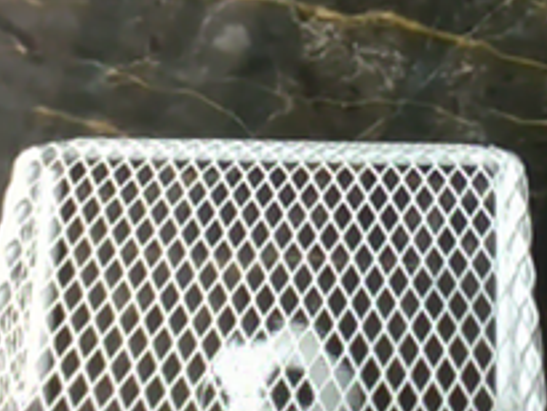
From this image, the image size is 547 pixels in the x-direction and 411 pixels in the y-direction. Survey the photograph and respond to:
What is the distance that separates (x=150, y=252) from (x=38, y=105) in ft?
0.149

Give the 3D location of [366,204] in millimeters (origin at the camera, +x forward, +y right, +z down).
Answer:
(288, 22, 0)

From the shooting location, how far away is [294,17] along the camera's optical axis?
29.4 cm

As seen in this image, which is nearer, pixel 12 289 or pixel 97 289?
pixel 12 289

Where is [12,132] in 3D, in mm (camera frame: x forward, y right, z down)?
(298, -63, -18)

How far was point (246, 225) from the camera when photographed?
289 millimetres

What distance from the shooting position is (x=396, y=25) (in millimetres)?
292

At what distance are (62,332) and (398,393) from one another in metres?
0.080

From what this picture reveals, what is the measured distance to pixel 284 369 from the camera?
0.929ft

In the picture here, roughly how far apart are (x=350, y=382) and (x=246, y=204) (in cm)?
4.9

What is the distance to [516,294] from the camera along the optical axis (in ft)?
0.861

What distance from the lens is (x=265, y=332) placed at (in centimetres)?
28.4

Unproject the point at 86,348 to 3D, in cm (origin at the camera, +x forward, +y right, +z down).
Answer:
(29.0, -4.4, 3.3)

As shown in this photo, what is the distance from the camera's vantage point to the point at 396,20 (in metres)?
0.293

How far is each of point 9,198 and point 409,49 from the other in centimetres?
10.0

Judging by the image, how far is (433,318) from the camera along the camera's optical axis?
0.929 feet

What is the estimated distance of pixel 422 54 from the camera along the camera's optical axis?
292mm

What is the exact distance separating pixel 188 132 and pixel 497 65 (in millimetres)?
77

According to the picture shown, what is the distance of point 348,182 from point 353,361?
1.67 inches
